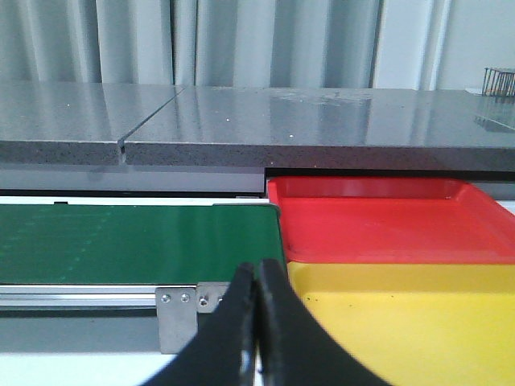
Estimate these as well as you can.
Operator: How far does the yellow tray @ [421, 323] sit to either side of the jaws?
Robot: I need to move sideways to line up with the yellow tray @ [421, 323], and the move is 15 cm right.
Operator: In order to align with the green conveyor belt @ [52, 244], should the arm translate left or right?
Robot: The lateral correction needed for the green conveyor belt @ [52, 244] is to the left.
Operator: Along the approach vector, what's the offset from the TCP to the green conveyor belt @ [52, 244]?
Robot: Projected onto the approach axis, the distance from the fingertips to the green conveyor belt @ [52, 244] comes to 23 cm.
